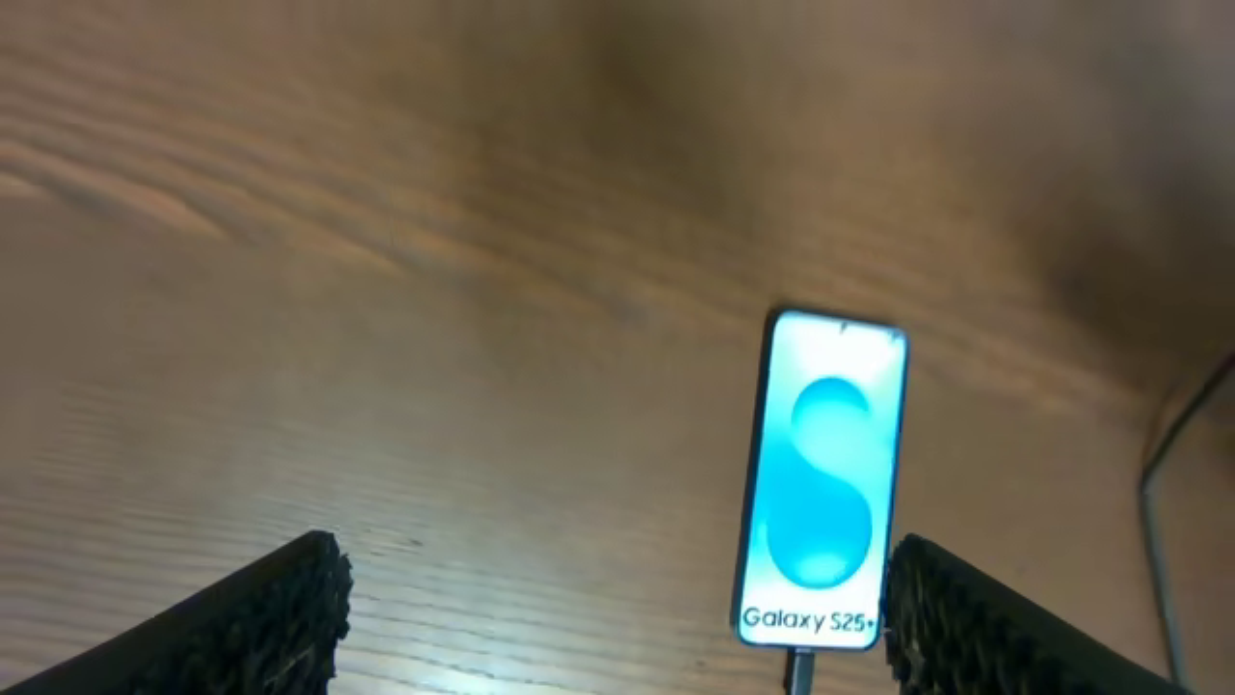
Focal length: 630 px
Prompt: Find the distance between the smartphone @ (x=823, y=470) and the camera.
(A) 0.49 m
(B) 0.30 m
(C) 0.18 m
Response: B

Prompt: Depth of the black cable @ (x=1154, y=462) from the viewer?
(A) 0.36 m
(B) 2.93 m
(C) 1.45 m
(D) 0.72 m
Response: A

